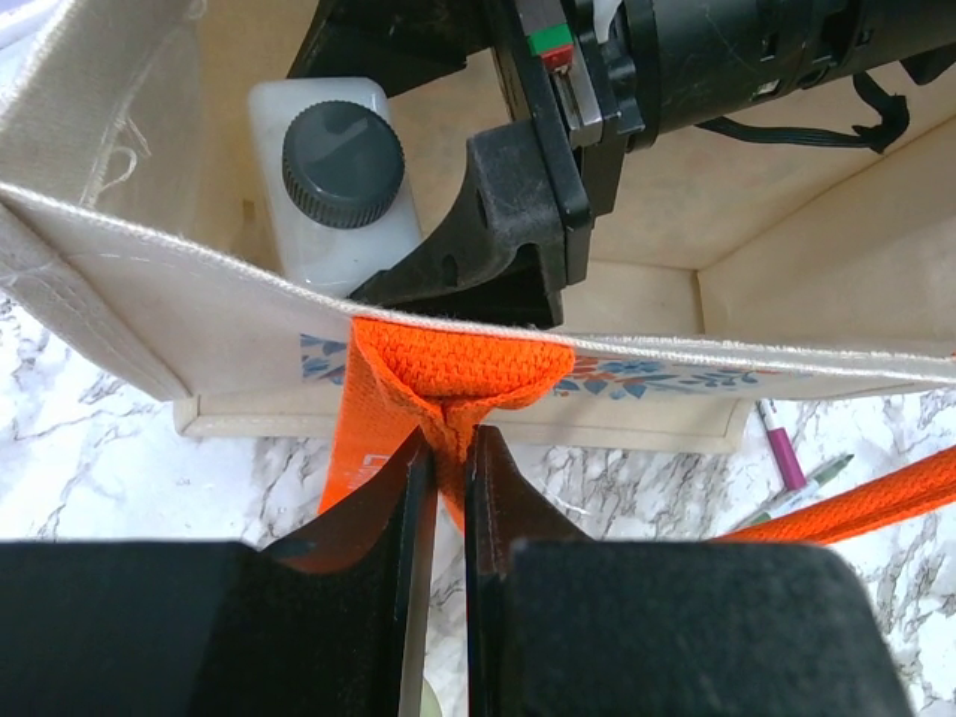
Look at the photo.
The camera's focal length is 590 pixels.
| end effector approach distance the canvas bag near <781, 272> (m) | 0.165 |
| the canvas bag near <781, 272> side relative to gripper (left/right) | right |
